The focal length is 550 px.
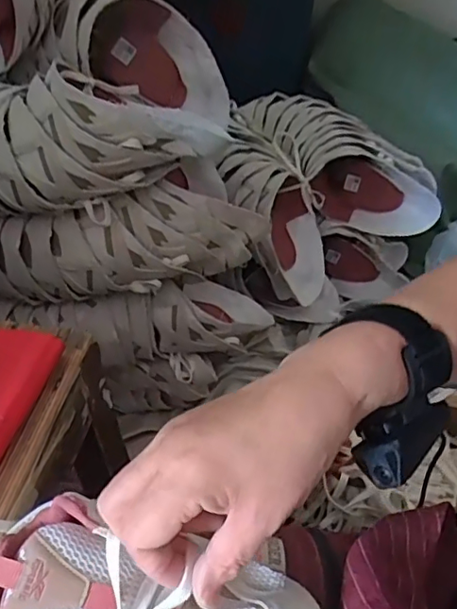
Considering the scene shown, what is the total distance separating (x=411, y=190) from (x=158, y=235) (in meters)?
0.493

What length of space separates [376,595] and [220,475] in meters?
0.139

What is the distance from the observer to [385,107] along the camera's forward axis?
1178 millimetres

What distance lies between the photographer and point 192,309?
79.0cm

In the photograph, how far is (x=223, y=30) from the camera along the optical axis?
3.989ft

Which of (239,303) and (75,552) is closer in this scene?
(75,552)

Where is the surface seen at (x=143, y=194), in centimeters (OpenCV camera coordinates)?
(-10.6, -13.1, 70.8)

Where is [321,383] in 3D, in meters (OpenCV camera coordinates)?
(0.045, 0.039, 0.267)

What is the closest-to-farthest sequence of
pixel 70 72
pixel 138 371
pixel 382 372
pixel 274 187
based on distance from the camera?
pixel 382 372 < pixel 70 72 < pixel 138 371 < pixel 274 187

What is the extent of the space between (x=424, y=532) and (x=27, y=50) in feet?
2.272

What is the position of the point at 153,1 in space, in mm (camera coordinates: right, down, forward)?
(-92, -357, 730)

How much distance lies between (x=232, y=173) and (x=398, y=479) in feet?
2.514

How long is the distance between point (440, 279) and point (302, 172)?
2.378 feet

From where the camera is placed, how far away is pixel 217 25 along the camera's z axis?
1.206 metres

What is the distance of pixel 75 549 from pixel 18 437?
0.374 feet

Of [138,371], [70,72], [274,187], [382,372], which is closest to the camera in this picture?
[382,372]

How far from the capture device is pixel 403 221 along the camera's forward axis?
3.382 ft

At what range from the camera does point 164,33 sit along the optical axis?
2.508 ft

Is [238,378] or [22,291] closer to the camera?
[22,291]

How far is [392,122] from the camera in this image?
45.69 inches

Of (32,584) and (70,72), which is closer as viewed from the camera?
(32,584)

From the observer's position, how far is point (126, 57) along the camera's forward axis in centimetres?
77.9

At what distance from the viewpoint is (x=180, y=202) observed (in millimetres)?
724
